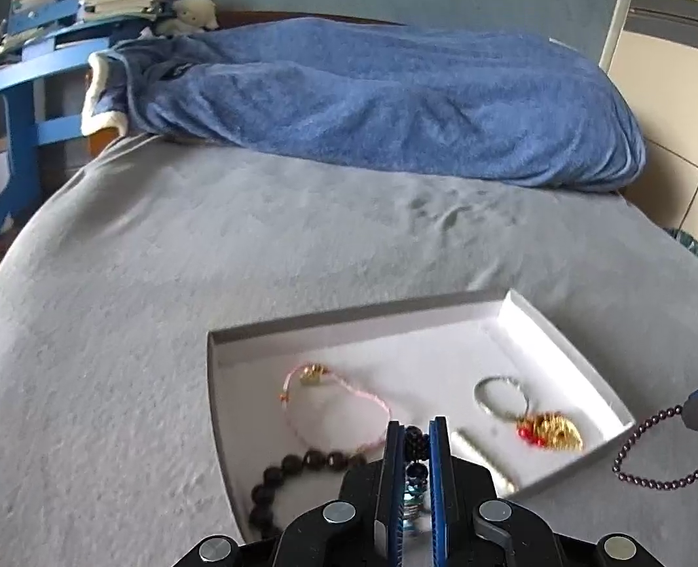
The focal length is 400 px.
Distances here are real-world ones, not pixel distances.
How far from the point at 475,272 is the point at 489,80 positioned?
0.671 meters

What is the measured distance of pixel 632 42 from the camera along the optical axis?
1.313 meters

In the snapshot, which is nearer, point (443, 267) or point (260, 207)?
point (443, 267)

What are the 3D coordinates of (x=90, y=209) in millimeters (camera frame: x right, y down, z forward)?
(-370, -115, 480)

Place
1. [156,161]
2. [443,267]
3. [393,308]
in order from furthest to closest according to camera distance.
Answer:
[156,161]
[443,267]
[393,308]

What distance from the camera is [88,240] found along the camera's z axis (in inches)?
17.18

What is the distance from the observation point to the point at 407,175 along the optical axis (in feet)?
2.720

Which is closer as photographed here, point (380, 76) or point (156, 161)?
point (156, 161)

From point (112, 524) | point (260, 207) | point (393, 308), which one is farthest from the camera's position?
point (260, 207)

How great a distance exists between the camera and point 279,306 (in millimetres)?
386

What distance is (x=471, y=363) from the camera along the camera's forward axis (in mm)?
335

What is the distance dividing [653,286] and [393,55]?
822mm

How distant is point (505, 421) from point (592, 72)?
3.564 feet

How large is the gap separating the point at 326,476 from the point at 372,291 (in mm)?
223

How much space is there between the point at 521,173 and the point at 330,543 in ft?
3.047

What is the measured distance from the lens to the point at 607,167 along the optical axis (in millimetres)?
809

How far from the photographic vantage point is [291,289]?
41.2cm

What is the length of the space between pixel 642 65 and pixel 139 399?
2083 mm

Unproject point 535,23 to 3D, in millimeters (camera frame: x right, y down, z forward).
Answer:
(757, -1216, 1405)

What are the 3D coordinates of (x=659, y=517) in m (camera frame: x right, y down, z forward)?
(0.232, 0.175, 0.200)

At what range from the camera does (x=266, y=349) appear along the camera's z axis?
1.038 feet

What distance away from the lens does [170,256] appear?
44.1cm

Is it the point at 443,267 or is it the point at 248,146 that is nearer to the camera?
the point at 443,267
